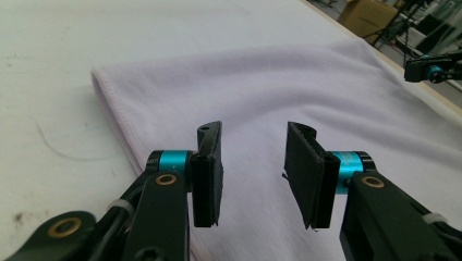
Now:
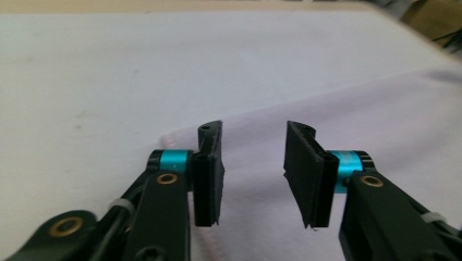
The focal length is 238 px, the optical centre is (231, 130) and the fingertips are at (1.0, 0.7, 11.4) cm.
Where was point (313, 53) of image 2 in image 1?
[237, 25]
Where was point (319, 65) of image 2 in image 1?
[241, 34]
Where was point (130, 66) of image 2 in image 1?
[62, 23]
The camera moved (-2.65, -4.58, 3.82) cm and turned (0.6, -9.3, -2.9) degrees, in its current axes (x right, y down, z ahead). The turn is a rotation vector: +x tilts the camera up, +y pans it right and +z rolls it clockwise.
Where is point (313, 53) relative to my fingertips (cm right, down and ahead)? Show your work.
In image 1: (237, 25)
Lens distortion: small
Without the rotation = (237, 25) rotated by (-0.6, 9.3, 2.9) degrees = (281, 27)
Disparity in x = 281 - 313 = -32 px
Pixels from centre = 281 - 231 = 50 px
Depth = (focal length · move right - pixels from centre · move ahead) / disparity = (238 · (-2.65) - 50 · 3.82) / (-32) = (-630.7 - 191) / (-32) = -821.7 / (-32) = 25.7 cm
Right of the camera = (x - centre x) · depth / focal length = (313 - 231) · 25.7 / 238 = 8.9 cm
Down from the camera = (y - centre y) · depth / focal length = (53 - 130) · 25.7 / 238 = -8.3 cm
Offset = (right, down, depth) - fingertips = (8.9, -8.3, 25.7) - (1.0, 0.7, 11.4) = (7.9, -9.0, 14.3) cm
Between the fingers? no
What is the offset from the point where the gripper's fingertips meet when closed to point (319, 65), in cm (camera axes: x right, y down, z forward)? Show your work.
In image 1: (241, 34)
Lens distortion: small
Without the rotation = (241, 34) rotated by (-0.6, 9.3, 2.9) degrees = (285, 36)
Disparity in x = 285 - 319 = -34 px
Pixels from centre = 285 - 231 = 54 px
Depth = (focal length · move right - pixels from centre · move ahead) / disparity = (238 · (-2.65) - 54 · 3.82) / (-34) = (-630.7 - 206.28) / (-34) = -836.98 / (-34) = 24.6 cm
Right of the camera = (x - centre x) · depth / focal length = (319 - 231) · 24.6 / 238 = 9.1 cm
Down from the camera = (y - centre y) · depth / focal length = (65 - 130) · 24.6 / 238 = -6.7 cm
Offset = (right, down, depth) - fingertips = (9.1, -6.7, 24.6) - (1.0, 0.7, 11.4) = (8.1, -7.4, 13.2) cm
Between the fingers? no
